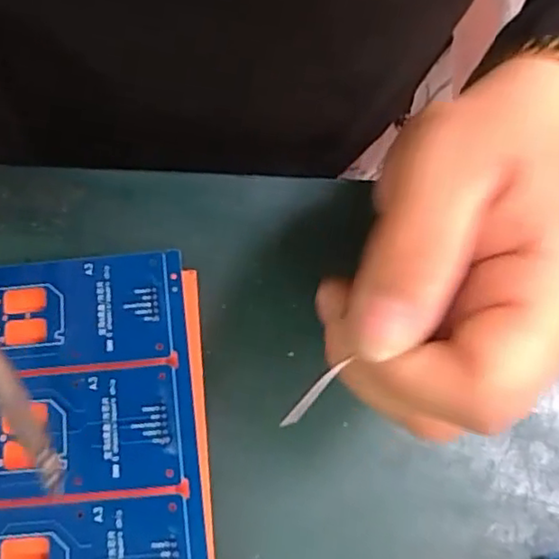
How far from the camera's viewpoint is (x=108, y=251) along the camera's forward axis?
24.5 cm

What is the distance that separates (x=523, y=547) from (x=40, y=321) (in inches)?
7.10

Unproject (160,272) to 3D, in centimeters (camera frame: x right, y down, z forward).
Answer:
(-4.5, -0.3, 21.7)

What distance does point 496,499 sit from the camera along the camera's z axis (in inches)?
9.35

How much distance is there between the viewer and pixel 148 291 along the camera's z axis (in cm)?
21.5

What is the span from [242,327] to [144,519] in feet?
0.258

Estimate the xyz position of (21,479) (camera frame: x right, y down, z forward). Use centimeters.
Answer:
(-8.5, 6.4, 19.3)

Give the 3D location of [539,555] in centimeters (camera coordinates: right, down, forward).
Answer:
(8.1, 9.0, 23.4)

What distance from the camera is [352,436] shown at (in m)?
0.236

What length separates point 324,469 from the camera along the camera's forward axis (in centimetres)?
23.1

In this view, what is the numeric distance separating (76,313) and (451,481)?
143mm

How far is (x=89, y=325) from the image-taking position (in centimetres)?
20.9

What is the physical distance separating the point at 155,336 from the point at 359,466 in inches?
3.36

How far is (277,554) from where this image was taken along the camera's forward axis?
0.221 m

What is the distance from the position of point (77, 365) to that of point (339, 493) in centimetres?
10.1

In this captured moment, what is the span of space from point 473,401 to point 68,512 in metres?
0.125

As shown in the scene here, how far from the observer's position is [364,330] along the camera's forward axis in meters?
0.166

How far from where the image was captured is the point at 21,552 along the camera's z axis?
188mm
